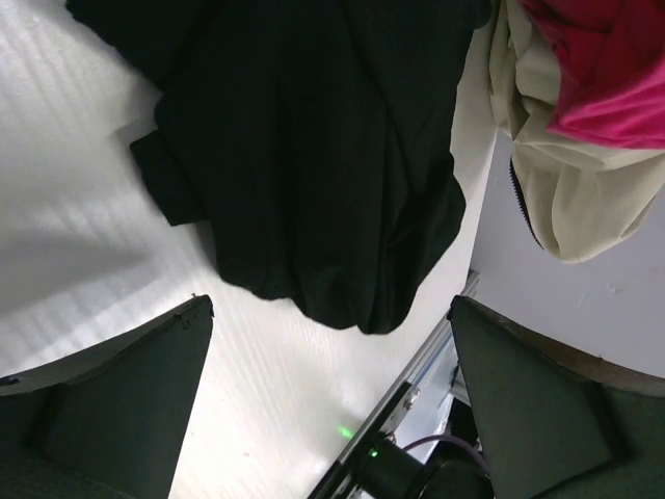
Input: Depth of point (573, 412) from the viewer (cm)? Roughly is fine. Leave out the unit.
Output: 7
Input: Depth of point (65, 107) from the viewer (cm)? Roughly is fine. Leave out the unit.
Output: 11
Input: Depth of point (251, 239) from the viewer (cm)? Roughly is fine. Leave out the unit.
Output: 16
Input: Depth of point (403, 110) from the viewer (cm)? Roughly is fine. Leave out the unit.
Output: 14
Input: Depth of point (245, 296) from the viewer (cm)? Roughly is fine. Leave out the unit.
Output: 20
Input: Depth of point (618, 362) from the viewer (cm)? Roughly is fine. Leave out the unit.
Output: 56
